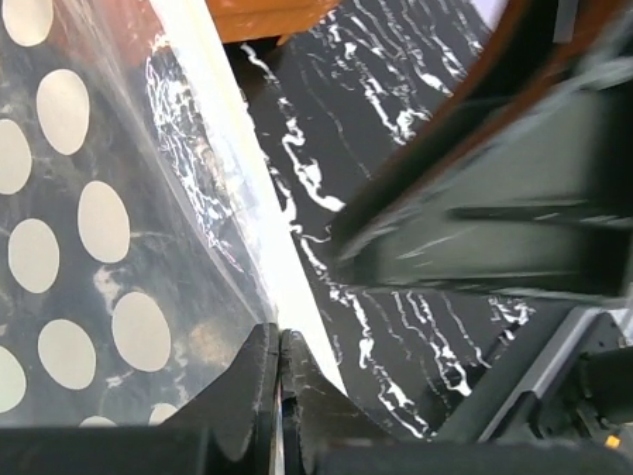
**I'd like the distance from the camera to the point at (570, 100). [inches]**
5.8 in

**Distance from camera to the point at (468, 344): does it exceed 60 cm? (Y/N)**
N

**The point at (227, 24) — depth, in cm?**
33.3 cm

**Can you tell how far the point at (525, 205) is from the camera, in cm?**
15.7 cm

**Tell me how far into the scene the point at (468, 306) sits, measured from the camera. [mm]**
450 mm

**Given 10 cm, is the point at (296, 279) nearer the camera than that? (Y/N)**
N

